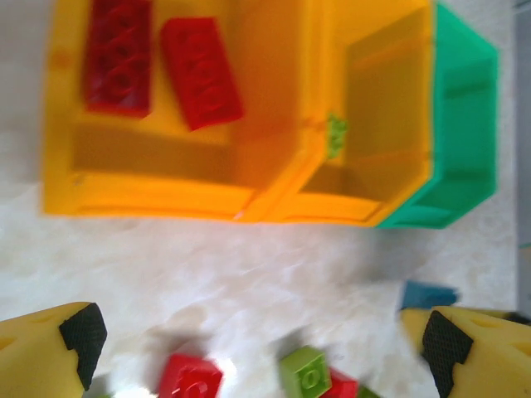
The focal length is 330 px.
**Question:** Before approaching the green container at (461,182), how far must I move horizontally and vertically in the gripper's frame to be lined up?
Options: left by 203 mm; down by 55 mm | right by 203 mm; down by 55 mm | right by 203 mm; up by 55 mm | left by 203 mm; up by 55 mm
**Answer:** right by 203 mm; down by 55 mm

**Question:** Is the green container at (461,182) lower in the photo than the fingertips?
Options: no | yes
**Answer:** no

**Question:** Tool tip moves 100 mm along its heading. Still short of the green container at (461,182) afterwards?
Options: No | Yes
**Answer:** Yes

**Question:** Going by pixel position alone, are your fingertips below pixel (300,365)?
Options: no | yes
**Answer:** no

